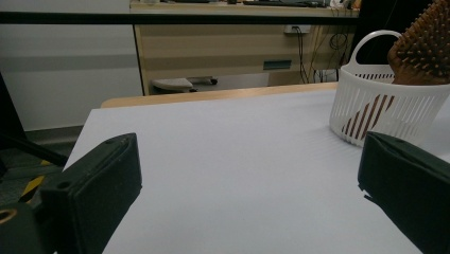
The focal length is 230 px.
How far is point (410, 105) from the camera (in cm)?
26.9
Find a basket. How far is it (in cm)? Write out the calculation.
Position in the image: (387, 113)
Edge pixels: (341, 66), (430, 126)
Size in pixels = √((430 − 341)² + (126 − 66)²) = 107 px
True size ≈ 13.4 cm
Distance = focal length × true size ÷ size in pixels = 230 × 13.4 ÷ 107 = 28.8 cm
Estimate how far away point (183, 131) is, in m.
0.336
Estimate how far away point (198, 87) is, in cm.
211.0
